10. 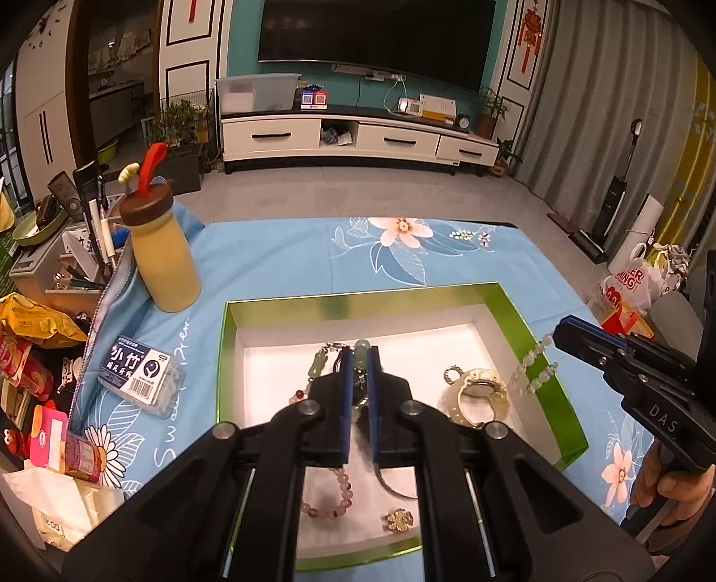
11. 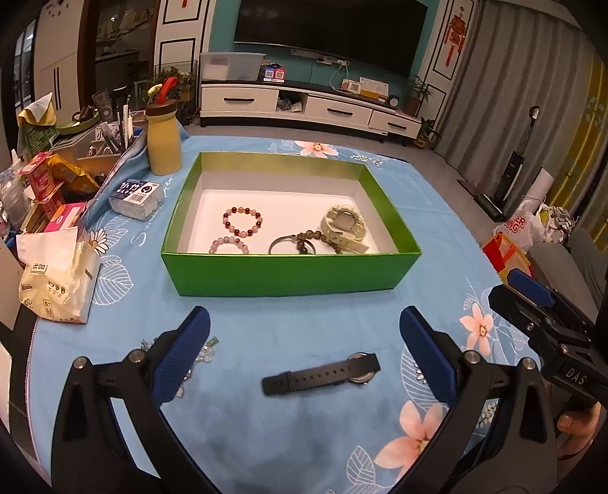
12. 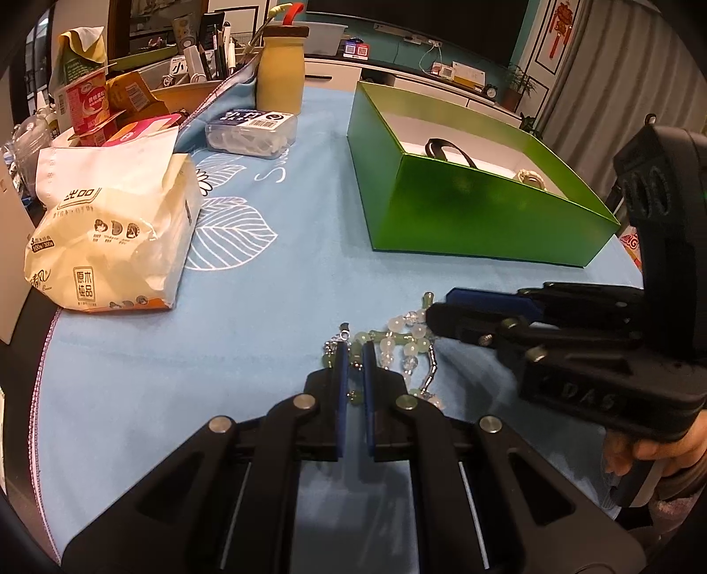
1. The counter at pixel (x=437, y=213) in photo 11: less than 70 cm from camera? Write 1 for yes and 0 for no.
1
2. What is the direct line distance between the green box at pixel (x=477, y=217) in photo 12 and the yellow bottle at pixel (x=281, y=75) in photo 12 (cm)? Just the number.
31.0
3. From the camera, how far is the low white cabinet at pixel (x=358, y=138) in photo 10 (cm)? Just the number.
159.9
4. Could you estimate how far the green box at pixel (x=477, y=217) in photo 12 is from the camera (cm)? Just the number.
16.6
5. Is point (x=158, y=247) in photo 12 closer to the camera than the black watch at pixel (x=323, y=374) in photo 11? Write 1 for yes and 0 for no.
1
